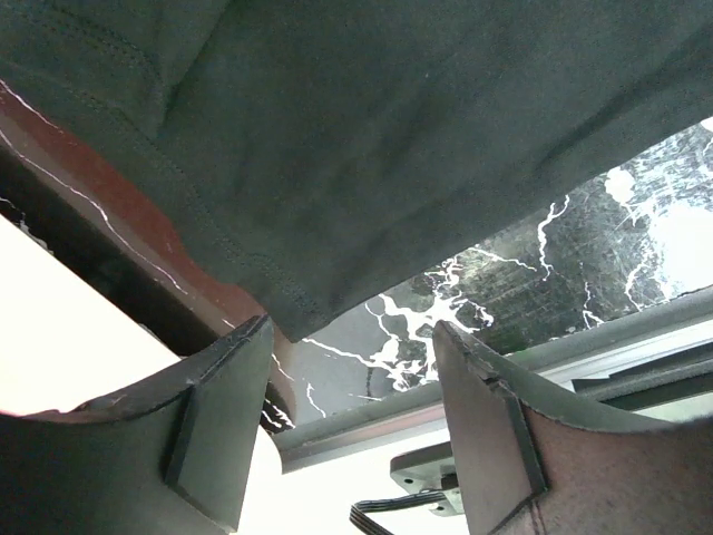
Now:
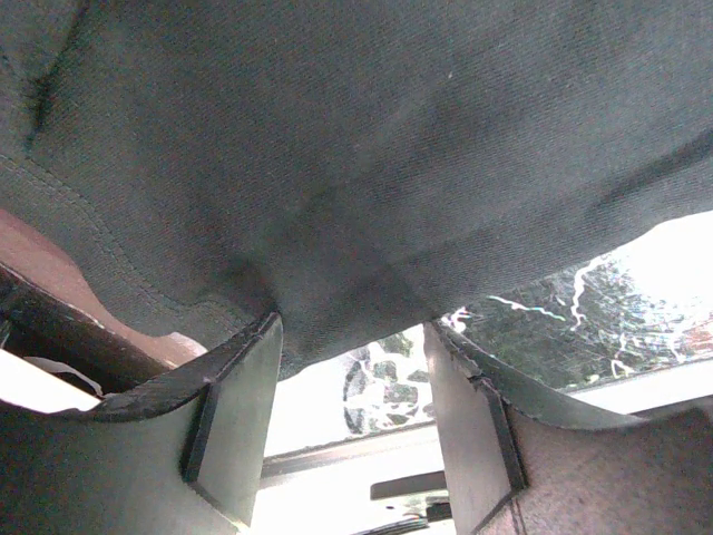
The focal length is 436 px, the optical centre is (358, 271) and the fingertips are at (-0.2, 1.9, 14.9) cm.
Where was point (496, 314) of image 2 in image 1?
[481, 266]
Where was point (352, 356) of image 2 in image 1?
[371, 310]
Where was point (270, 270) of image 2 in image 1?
[309, 227]
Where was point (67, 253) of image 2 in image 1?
[166, 215]
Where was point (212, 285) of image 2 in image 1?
[267, 240]
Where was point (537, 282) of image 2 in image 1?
[508, 233]
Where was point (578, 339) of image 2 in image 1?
[551, 289]
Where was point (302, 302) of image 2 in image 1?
[331, 256]
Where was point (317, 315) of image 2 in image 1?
[343, 267]
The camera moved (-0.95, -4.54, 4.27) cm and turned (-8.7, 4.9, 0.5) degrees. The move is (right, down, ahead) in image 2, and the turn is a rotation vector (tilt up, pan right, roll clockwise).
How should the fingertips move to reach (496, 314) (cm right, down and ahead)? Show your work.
In image 1: (481, 266)
Lens distortion: small
Corrected for the turn = (481, 266) rotated by (8.7, -4.9, -0.5) degrees = (443, 199)
Disparity in y = 199 - 314 = -115 px
Pixels from centre = 199 - 271 = -72 px
Depth = (focal length * move down - pixels from centre * move ahead) / disparity = (436 * (-4.54) - (-72) * 4.27) / (-115) = (-1979.44 - (-307.44)) / (-115) = -1672 / (-115) = 14.5 cm
Right of the camera = (x - centre x) * depth / focal length = (496 - 358) * 14.5 / 436 = 4.6 cm
Down from the camera = (y - centre y) * depth / focal length = (314 - 271) * 14.5 / 436 = 1.4 cm
From the fingertips = (right, down, depth) - fingertips = (4.6, 1.4, 14.5) - (-0.2, 1.9, 14.9) = (4.8, -0.5, -0.4) cm
Between the fingers? maybe
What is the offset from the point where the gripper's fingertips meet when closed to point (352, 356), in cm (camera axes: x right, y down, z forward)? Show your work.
In image 1: (371, 310)
Lens distortion: small
Corrected for the turn = (371, 310) rotated by (8.7, -4.9, -0.5) degrees = (334, 244)
Disparity in y = 244 - 356 = -112 px
Pixels from centre = 244 - 271 = -27 px
Depth = (focal length * move down - pixels from centre * move ahead) / disparity = (436 * (-4.54) - (-27) * 4.27) / (-112) = (-1979.44 - (-115.29)) / (-112) = -1864.15 / (-112) = 16.6 cm
Right of the camera = (x - centre x) * depth / focal length = (352 - 358) * 16.6 / 436 = -0.2 cm
Down from the camera = (y - centre y) * depth / focal length = (356 - 271) * 16.6 / 436 = 3.2 cm
From the fingertips = (right, down, depth) - fingertips = (-0.2, 3.2, 16.6) - (-0.2, 1.9, 14.9) = (0.0, 1.3, 1.7) cm
Between the fingers? no
